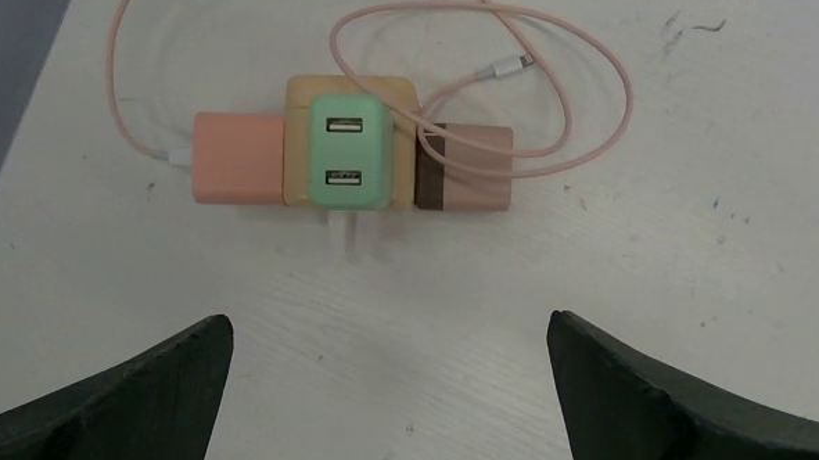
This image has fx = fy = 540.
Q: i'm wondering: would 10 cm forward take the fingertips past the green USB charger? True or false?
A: True
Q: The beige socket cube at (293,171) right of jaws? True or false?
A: False
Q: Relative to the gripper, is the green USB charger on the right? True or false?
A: False
